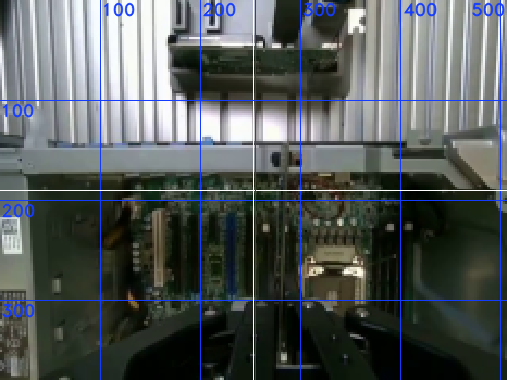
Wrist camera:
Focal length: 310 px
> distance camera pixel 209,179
0.354 m
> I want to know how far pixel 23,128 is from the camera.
0.362 m
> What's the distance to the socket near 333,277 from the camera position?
0.357 m
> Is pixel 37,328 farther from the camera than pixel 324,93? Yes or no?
no
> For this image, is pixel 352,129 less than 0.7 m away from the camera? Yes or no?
yes
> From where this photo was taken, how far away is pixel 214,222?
0.355 m
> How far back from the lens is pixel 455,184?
0.216 m
